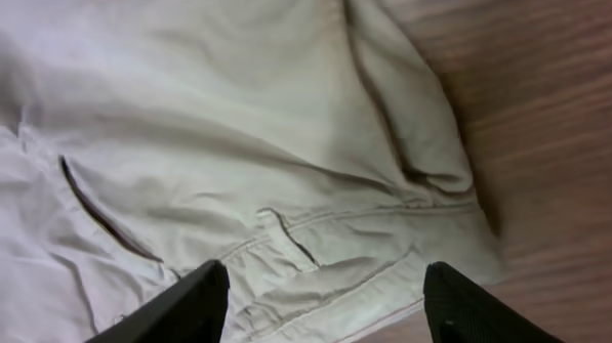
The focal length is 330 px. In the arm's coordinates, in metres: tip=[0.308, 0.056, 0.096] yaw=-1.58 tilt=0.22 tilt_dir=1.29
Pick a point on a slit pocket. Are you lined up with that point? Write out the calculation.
Slit pocket: at (104, 220)
Going straight down, the gripper lands at: (363, 158)
Error right in the picture ~ -0.191 m
Error up in the picture ~ -0.067 m
Picture right, in the arm's axes = (cos(yaw), sin(yaw)) = (cos(-1.58), sin(-1.58)) = (-0.009, -1.000)
Picture up, in the arm's axes = (-sin(yaw), cos(yaw)) = (1.000, -0.009)
Move = error right * picture right + error up * picture up = -0.191 * (-0.009, -1.000) + (-0.067) * (1.000, -0.009) = (-0.065, 0.192) m
New position = tip + move = (0.308, 0.056) + (-0.065, 0.192) = (0.243, 0.248) m
Length of the move = sqrt((-0.065)**2 + 0.192**2) = 0.203 m
Lined up (within 0.02 m)? 0.203 >= 0.02, so no
